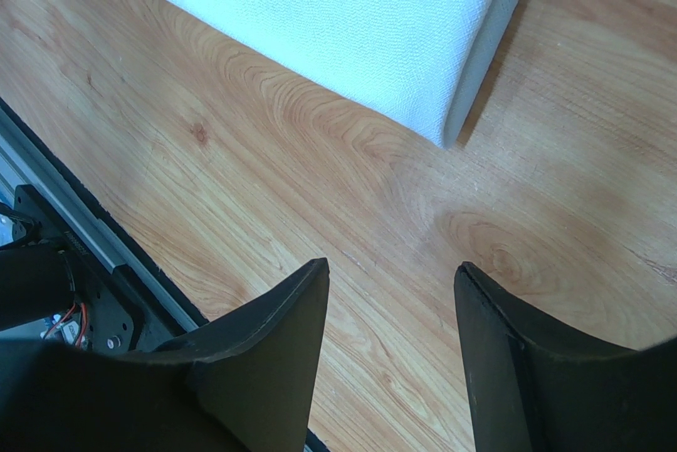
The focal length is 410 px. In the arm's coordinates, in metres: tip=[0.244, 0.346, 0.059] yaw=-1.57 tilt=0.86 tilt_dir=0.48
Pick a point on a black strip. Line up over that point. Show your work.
Black strip: at (71, 179)
Going straight down, the gripper lands at: (436, 249)
Gap right in the picture ≈ -0.345 m
Gap up in the picture ≈ 0.031 m
Picture right, in the arm's axes = (cos(yaw), sin(yaw)) = (cos(-1.57), sin(-1.57)) = (0.001, -1.000)
Picture up, in the arm's axes = (-sin(yaw), cos(yaw)) = (1.000, 0.001)
Move = gap right × picture right + gap up × picture up = -0.345 × (0.001, -1.000) + 0.031 × (1.000, 0.001) = (0.031, 0.345) m
New position = tip + move = (0.244, 0.346) + (0.031, 0.345) = (0.275, 0.691) m
Length of the move = √(0.031² + 0.345²) = 0.346 m
Lined up before the move (within 0.02 m)? 0.346 ≥ 0.02, so no
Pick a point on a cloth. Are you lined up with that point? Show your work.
Cloth: at (400, 54)
Going straight down, the gripper lands at: (436, 249)
Gap right in the picture ≈ -0.007 m
Gap up in the picture ≈ 0.083 m
Picture right, in the arm's axes = (cos(yaw), sin(yaw)) = (cos(-1.57), sin(-1.57)) = (0.001, -1.000)
Picture up, in the arm's axes = (-sin(yaw), cos(yaw)) = (1.000, 0.001)
Move = gap right × picture right + gap up × picture up = -0.007 × (0.001, -1.000) + 0.083 × (1.000, 0.001) = (0.083, 0.007) m
New position = tip + move = (0.244, 0.346) + (0.083, 0.007) = (0.327, 0.353) m
Length of the move = √(0.083² + 0.007²) = 0.083 m
Lined up (within 0.02 m)? 0.083 ≥ 0.02, so no
